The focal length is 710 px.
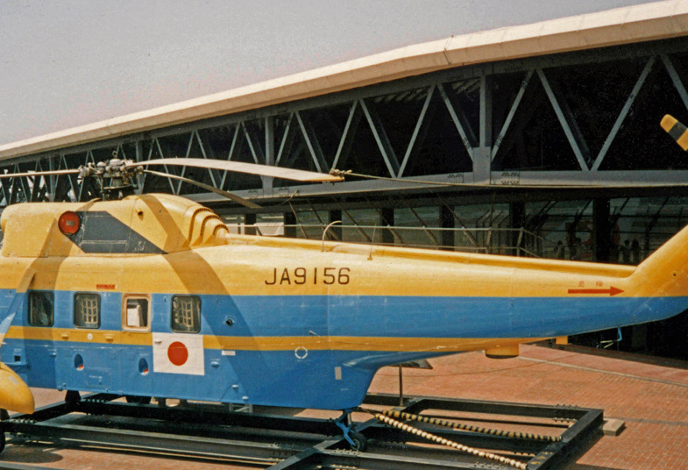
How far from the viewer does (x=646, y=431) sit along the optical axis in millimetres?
13489

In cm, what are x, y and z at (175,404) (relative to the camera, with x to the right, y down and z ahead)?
(-389, 392, 1636)

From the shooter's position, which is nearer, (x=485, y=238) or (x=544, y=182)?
(x=544, y=182)

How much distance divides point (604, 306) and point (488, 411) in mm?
4996

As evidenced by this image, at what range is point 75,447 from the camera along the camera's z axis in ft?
43.6

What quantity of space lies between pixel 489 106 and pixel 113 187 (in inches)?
430

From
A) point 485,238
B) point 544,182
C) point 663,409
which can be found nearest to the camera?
point 663,409

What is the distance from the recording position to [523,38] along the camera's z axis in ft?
58.1

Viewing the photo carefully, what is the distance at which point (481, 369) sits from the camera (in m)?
20.5

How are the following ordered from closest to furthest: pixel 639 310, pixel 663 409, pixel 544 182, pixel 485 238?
pixel 639 310, pixel 663 409, pixel 544 182, pixel 485 238

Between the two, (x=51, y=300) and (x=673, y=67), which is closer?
(x=51, y=300)

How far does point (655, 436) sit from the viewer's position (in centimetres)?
1319

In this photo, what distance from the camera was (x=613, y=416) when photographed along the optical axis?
14701 millimetres

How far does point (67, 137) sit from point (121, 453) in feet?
100

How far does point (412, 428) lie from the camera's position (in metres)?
11.1

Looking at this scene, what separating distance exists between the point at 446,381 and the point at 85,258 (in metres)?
10.1

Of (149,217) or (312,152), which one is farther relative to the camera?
(312,152)

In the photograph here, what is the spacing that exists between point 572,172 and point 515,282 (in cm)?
881

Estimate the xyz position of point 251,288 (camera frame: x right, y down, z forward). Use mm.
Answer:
(-1461, 843, 11277)

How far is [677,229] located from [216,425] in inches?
592

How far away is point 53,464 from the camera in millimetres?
12295

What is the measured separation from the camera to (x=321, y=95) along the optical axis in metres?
24.8

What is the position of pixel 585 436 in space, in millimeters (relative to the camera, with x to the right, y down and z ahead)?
(4270, 3551, 12446)
